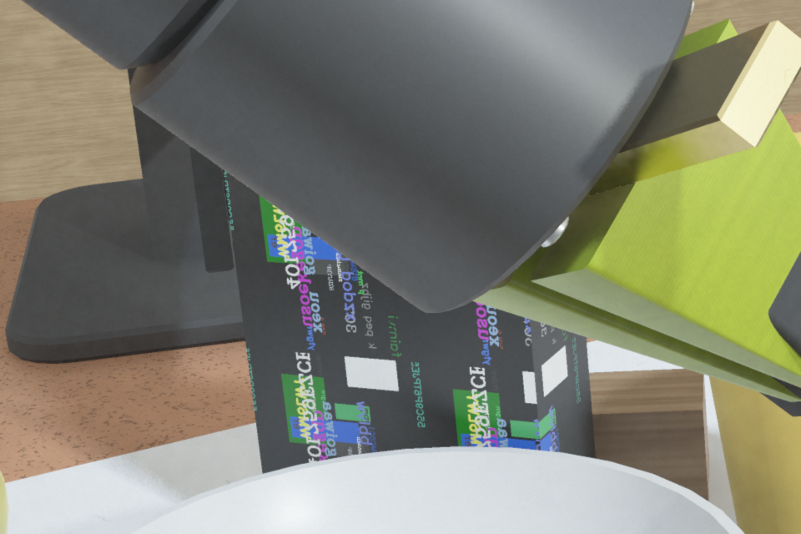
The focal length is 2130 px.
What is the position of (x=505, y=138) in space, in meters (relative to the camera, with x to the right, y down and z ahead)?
(0.012, -0.015, 0.249)

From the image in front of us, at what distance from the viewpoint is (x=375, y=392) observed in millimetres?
554

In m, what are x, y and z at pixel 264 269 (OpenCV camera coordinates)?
(-0.036, 0.001, 0.558)

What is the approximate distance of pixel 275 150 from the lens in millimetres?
255

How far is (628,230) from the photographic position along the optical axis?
26.0 centimetres

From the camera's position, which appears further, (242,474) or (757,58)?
(242,474)

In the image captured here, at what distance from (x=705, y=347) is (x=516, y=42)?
2.17 inches

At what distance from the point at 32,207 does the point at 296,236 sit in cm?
45.2

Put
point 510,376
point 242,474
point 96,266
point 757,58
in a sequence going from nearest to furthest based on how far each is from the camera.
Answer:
point 757,58 → point 510,376 → point 242,474 → point 96,266

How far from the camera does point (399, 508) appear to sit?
534mm

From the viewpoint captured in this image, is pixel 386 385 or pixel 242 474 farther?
pixel 242 474

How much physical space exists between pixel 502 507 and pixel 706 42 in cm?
27.4

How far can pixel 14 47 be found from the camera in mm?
2865

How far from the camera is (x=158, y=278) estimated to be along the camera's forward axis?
818 mm

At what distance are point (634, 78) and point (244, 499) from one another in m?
0.293

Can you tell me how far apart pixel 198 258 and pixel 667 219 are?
58.6 cm

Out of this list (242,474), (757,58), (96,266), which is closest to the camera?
(757,58)

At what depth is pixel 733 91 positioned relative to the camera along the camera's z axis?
233 millimetres

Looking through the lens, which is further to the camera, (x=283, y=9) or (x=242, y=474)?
(x=242, y=474)

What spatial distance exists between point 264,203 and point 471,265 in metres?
0.296

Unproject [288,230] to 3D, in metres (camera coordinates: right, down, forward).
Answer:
(-0.029, -0.009, 0.550)

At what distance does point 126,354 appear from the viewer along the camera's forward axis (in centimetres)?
76.4

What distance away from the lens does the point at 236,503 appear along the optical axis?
0.525 metres
